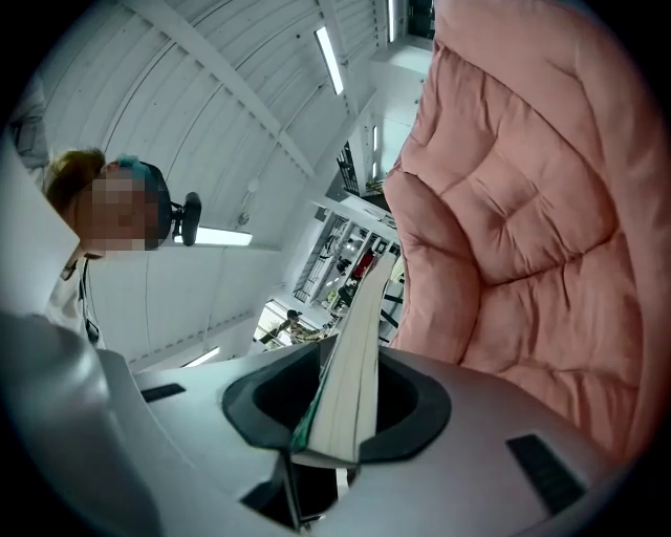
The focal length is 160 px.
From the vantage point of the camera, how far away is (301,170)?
253.9 centimetres

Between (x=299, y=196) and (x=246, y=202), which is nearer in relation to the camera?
(x=246, y=202)

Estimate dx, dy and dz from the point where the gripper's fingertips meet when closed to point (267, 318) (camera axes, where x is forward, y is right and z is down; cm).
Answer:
(312.5, -153.4, 105.1)

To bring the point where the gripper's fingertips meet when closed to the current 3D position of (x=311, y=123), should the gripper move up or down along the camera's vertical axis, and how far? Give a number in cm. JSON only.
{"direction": "up", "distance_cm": 237.3}

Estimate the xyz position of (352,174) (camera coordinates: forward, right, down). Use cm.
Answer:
(336.3, 33.7, -216.3)

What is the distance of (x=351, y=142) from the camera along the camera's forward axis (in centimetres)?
297.9

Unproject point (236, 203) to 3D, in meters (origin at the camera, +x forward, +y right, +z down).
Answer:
(1.823, -1.355, -0.853)

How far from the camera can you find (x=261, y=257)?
2.76 m

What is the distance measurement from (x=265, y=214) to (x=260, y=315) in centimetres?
219.0

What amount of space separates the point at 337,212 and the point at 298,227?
2.916 feet

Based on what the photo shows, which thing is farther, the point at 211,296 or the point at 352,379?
the point at 211,296

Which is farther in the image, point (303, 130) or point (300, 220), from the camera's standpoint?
point (300, 220)

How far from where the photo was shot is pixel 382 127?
320.4cm

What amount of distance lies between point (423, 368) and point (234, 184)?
233.8 cm

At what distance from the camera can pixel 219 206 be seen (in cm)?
162.2

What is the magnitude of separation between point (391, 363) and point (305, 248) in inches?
129.07

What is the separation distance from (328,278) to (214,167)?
8.498 ft

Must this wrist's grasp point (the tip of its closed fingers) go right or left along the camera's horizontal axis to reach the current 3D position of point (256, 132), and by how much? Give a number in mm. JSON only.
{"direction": "left", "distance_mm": 995}

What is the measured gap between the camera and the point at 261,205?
2.21 meters

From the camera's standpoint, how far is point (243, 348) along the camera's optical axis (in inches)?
127.99

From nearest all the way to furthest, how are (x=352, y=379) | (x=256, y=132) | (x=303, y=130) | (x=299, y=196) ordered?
(x=352, y=379) → (x=256, y=132) → (x=303, y=130) → (x=299, y=196)

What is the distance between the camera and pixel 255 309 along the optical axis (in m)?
3.19

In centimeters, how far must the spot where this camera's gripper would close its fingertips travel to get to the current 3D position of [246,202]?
243.8

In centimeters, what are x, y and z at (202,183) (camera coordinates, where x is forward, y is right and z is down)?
(128.8, -146.4, -92.1)

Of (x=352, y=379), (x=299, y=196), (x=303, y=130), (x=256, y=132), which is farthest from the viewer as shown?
(x=299, y=196)

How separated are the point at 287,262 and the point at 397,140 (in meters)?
4.09

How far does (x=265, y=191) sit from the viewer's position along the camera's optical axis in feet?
7.04
